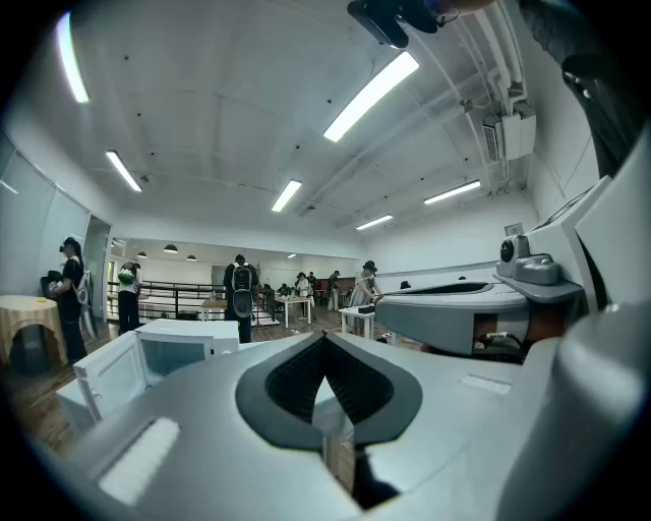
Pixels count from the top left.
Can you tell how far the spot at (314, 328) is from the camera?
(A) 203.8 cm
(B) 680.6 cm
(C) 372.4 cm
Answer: (C)
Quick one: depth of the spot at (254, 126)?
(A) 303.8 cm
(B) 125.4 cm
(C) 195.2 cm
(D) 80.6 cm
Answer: (C)
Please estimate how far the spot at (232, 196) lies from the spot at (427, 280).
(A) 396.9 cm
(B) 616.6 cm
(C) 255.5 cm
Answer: (B)
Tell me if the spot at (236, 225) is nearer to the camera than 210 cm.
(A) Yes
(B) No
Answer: (B)
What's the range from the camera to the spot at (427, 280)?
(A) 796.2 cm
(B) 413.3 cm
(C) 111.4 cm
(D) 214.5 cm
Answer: (B)
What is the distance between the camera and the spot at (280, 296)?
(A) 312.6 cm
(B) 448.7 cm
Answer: (B)
